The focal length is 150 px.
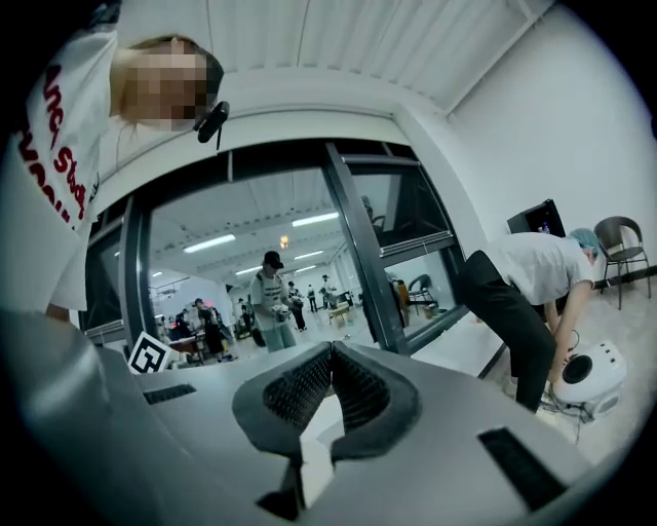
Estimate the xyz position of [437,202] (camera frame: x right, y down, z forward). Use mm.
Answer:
(1102, -632, 1356)

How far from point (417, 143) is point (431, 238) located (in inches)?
45.25

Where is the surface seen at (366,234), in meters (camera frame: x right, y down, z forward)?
(0.237, -0.193, 0.995)

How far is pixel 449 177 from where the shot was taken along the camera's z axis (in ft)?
3.846

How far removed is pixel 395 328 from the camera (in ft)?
2.968

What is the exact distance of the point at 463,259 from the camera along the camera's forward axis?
1.245m

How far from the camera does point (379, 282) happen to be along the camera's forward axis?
94.4 centimetres

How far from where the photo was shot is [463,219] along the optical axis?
3.812ft

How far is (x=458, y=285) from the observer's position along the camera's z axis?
132.8 cm

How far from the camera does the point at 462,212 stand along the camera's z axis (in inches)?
45.48

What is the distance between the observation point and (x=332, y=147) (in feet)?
3.706

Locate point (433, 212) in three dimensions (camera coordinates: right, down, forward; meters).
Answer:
(1.059, -0.536, 1.387)

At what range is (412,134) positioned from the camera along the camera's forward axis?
1.362m
